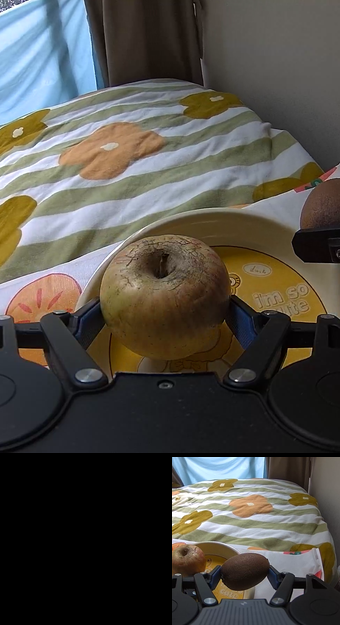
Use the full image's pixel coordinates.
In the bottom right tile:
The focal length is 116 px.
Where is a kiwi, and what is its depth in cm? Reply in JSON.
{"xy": [245, 571], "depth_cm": 11.5}
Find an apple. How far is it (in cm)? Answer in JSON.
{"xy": [187, 559], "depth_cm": 18.1}
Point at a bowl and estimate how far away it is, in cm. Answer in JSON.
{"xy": [216, 545], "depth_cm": 24.4}
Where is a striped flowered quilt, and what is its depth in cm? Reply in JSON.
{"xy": [241, 519], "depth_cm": 64.0}
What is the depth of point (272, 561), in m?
0.244
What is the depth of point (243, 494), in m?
0.834
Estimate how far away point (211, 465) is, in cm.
121.7
